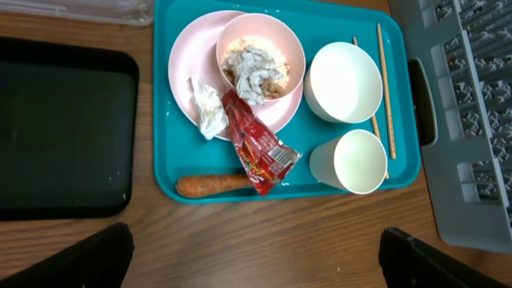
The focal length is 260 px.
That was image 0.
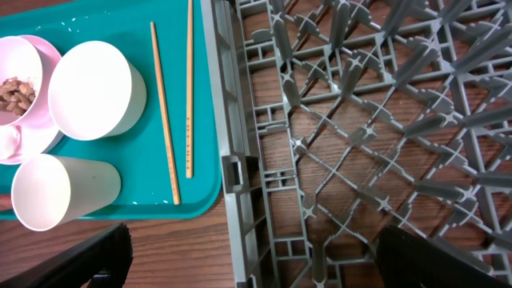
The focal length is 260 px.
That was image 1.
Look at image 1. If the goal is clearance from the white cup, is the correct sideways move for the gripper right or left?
Right.
